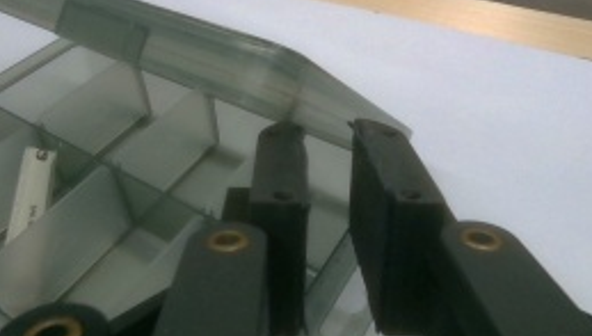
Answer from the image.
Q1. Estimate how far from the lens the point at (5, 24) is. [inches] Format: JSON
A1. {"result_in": 13.8}

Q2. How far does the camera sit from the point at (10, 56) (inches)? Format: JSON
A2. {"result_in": 12.7}

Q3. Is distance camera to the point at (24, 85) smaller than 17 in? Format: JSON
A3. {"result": true}

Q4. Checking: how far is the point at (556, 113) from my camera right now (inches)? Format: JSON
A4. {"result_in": 11.2}

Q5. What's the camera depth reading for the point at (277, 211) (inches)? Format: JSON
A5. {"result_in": 2.9}

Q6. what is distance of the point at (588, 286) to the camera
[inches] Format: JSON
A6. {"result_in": 8.3}

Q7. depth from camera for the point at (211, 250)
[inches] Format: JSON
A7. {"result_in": 2.6}

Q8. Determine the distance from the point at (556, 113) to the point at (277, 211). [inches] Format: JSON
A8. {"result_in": 10.3}

